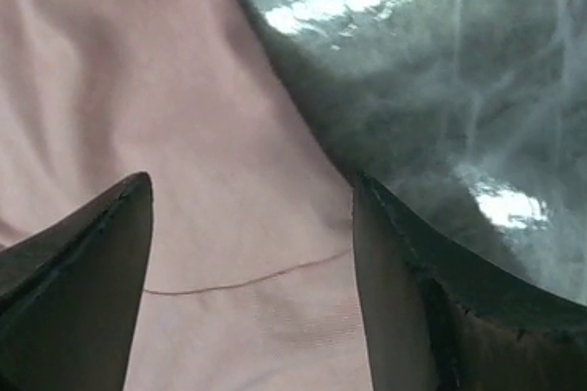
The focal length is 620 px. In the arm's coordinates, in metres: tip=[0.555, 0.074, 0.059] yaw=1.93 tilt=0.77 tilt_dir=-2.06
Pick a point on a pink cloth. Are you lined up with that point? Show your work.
Pink cloth: at (54, 49)
Going straight down, the gripper lands at: (321, 142)
Gap right in the image ~ -0.088 m
Gap up in the image ~ 0.020 m
Image right, in the arm's axes = (cos(yaw), sin(yaw)) = (cos(1.93), sin(1.93)) = (-0.352, 0.936)
Image up, in the arm's axes = (-sin(yaw), cos(yaw)) = (-0.936, -0.352)
Move = gap right * image right + gap up * image up = -0.088 * (-0.352, 0.936) + 0.020 * (-0.936, -0.352) = (0.012, -0.089) m
New position = tip + move = (0.555, 0.074) + (0.012, -0.089) = (0.567, -0.015) m
Length of the move = sqrt(0.012**2 + (-0.089)**2) = 0.090 m
Lined up (within 0.02 m)? 0.090 >= 0.02, so no
